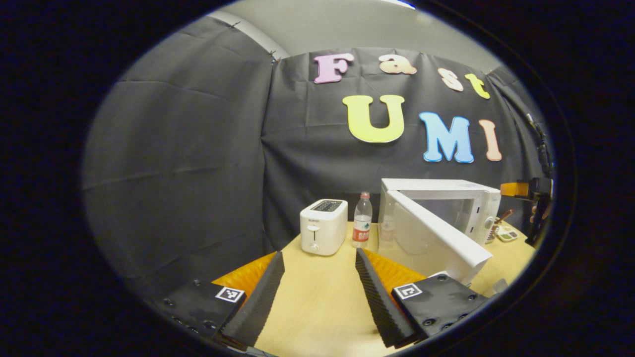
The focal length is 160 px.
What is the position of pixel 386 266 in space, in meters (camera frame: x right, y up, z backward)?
(0.056, -0.079, -0.103)

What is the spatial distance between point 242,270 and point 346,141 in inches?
31.79

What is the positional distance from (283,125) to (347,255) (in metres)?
0.85

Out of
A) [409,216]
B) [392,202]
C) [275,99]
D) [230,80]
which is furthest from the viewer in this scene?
[275,99]

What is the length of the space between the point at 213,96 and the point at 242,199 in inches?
25.00

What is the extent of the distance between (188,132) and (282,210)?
723 mm

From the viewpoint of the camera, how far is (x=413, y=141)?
73.6 centimetres

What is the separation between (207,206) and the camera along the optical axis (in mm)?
579

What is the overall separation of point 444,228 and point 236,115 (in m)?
0.95

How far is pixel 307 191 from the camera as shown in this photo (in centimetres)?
89.6

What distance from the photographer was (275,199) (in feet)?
3.10

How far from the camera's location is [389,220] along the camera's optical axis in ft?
1.37

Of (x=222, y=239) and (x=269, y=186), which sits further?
(x=269, y=186)

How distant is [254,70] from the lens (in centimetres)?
74.9

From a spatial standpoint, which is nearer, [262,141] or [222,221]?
[222,221]

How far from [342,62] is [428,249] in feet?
4.21

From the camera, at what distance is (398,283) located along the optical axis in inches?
2.95

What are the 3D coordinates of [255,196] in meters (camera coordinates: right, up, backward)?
(-0.357, -0.097, -0.854)

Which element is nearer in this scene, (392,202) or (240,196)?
(392,202)

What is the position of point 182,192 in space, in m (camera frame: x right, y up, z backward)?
(-0.551, -0.053, -0.469)

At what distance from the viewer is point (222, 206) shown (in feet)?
2.16

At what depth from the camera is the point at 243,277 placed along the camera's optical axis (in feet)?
0.29

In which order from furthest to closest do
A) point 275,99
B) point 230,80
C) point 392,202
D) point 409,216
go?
1. point 275,99
2. point 230,80
3. point 392,202
4. point 409,216
